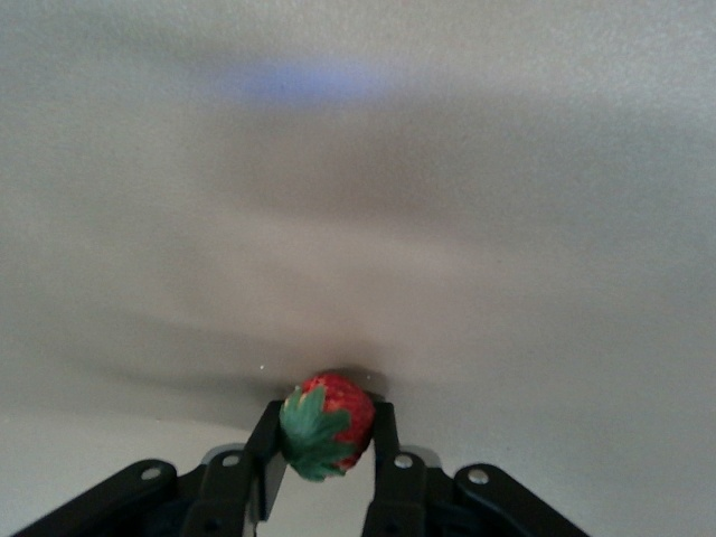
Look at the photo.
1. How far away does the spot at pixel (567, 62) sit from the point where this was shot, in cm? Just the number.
10.9
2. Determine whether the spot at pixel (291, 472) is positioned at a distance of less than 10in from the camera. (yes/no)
yes
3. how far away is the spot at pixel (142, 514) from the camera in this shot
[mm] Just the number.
99
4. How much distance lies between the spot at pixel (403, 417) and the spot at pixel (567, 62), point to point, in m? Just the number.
0.124
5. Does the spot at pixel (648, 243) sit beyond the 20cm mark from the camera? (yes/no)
no
